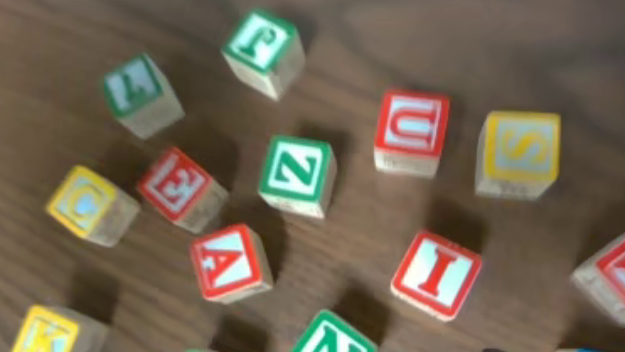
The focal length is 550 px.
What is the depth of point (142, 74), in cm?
29.3
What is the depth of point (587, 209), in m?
0.254
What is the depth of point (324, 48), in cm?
30.5
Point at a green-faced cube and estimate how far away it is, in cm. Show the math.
Pixel: (140, 96)
Edge pixels: (121, 67), (159, 129)
Span in the image = √((159 − 121)² + (129 − 67)²) = 73 px
Physical span ≈ 3.9 cm
Distance from the camera = focal length × physical span / span in the image = 550 × 3.9 / 73 = 29.4 cm
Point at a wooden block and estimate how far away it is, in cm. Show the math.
Pixel: (91, 206)
Edge pixels: (61, 187), (125, 230)
Span in the image = √((125 − 61)² + (230 − 187)²) = 77 px
Physical span ≈ 4.1 cm
Distance from the camera = focal length × physical span / span in the image = 550 × 4.1 / 77 = 29.3 cm
